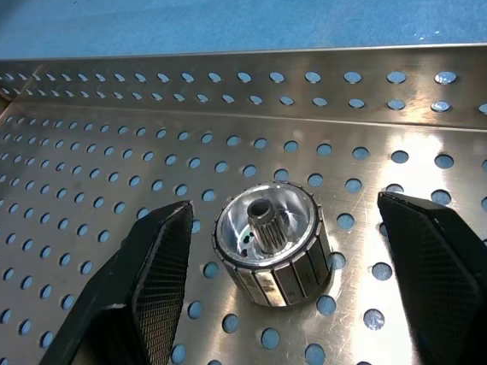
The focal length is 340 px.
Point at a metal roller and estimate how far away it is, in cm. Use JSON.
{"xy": [270, 243], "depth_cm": 10.0}
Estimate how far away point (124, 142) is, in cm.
19.7
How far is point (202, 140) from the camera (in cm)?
18.0
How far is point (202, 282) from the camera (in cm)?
13.2
